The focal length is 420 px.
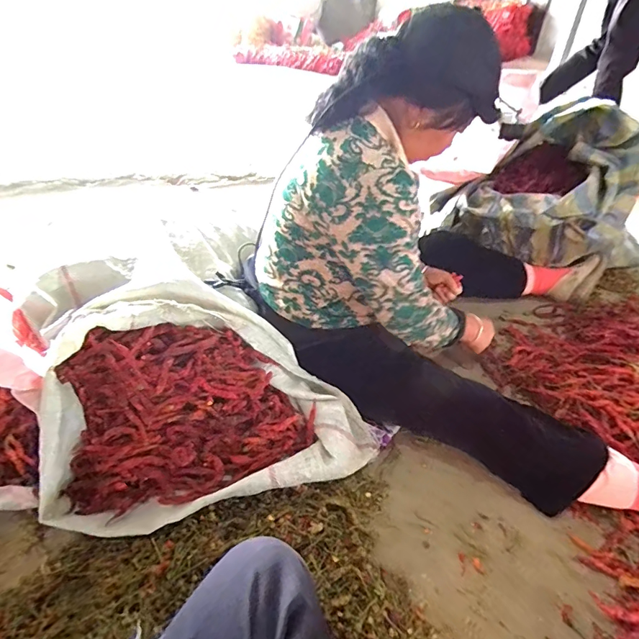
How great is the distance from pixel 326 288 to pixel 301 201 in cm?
17.7

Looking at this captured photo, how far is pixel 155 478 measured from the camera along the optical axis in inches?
28.53

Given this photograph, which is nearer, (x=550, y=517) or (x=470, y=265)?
(x=550, y=517)

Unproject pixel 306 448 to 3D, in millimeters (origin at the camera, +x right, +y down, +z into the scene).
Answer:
(-24, 235, 771)

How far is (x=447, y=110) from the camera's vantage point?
726mm

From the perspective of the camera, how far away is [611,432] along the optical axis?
80.9 centimetres

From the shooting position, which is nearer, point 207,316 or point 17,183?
point 207,316

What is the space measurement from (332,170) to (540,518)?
0.711 m

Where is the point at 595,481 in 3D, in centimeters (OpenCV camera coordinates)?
(46.7, 27.3, 71.9)

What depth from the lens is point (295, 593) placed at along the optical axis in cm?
48.9

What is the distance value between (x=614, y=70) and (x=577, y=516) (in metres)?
1.910

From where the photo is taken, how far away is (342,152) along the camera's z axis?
735 millimetres

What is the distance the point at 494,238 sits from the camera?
121.9 centimetres

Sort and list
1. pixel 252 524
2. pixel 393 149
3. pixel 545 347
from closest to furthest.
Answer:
pixel 252 524 < pixel 393 149 < pixel 545 347

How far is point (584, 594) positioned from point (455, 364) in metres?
0.513

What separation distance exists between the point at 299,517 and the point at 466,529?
11.39 inches

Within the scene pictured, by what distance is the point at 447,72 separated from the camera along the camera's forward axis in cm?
70.4

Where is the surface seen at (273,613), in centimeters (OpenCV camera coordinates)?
(-5.1, 32.8, 47.5)

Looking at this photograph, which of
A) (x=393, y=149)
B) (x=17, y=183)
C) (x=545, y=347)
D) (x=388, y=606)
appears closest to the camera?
(x=388, y=606)

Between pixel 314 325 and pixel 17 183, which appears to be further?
pixel 17 183

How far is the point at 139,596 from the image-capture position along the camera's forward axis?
1.976 feet

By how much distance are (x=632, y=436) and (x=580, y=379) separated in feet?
0.485

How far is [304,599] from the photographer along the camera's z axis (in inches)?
19.11
